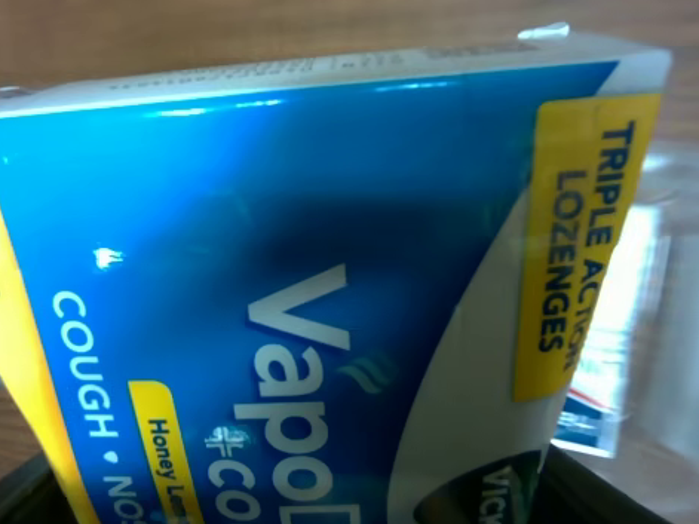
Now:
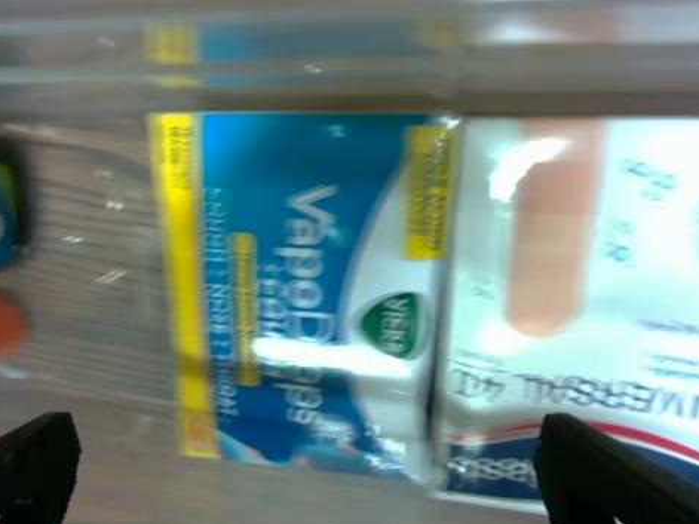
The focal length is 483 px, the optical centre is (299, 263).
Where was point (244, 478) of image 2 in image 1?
hidden
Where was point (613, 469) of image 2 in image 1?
on the gripper
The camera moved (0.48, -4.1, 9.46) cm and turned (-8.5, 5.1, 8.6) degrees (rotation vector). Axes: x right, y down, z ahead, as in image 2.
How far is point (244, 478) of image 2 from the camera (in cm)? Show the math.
In image 1: hidden, so can't triangulate
Depth ~ 19.9 cm
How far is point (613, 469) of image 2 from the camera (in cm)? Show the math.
In image 1: it moves with the camera, so can't triangulate
Depth ~ 7.0 cm
